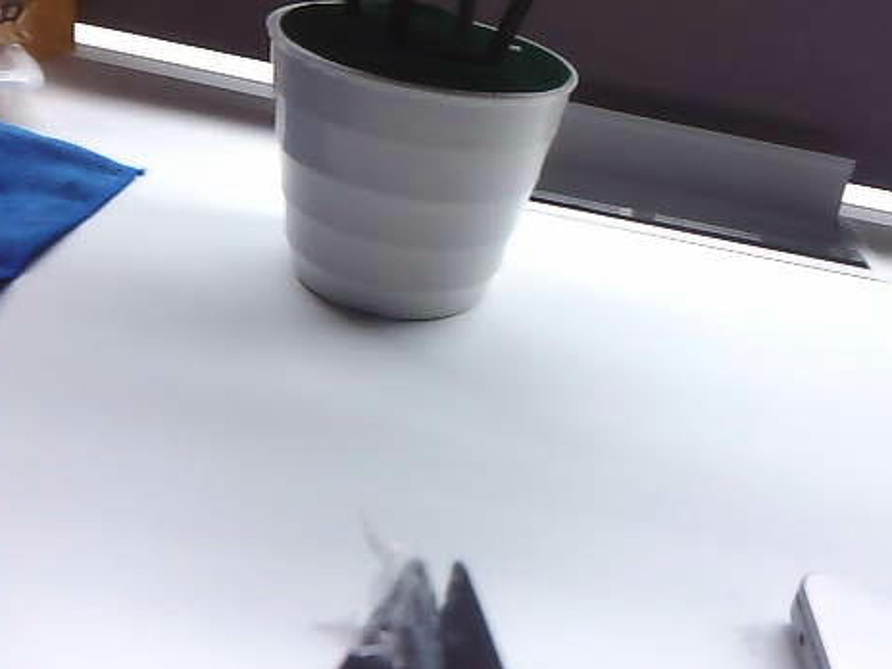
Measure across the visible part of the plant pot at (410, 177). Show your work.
Physical size ≈ 12.5 cm
Opposite edges: (281, 145), (530, 193)
Apparent size = √((530 − 281)² + (193 − 145)²) = 254 px
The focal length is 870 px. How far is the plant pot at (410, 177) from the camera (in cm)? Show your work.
Distance = focal length × physical size / apparent size = 870 × 12.5 / 254 = 42.8 cm
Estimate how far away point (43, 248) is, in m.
0.447
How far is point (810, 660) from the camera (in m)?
0.298
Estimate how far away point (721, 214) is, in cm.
68.7
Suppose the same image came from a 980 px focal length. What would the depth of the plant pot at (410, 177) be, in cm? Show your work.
Distance = focal length × physical size / apparent size = 980 × 12.5 / 254 = 48.2 cm
